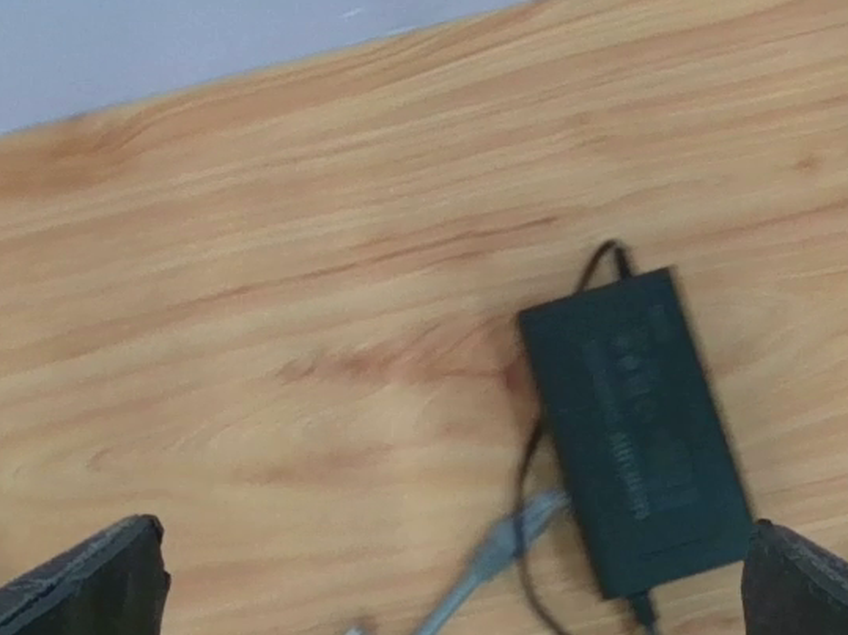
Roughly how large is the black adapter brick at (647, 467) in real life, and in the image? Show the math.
True span ≈ 10.4 cm
Edges: (592, 290), (682, 576)
Span in the image = √((682 − 592)² + (576 − 290)²) = 300 px
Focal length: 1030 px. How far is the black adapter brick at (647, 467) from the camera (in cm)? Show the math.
Depth = focal length × true span / span in the image = 1030 × 10.4 / 300 = 35.7 cm
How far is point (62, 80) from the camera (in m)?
0.406
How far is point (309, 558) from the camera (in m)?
0.389
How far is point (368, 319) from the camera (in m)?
0.404
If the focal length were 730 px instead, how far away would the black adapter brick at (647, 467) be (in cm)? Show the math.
Depth = focal length × true span / span in the image = 730 × 10.4 / 300 = 25.3 cm
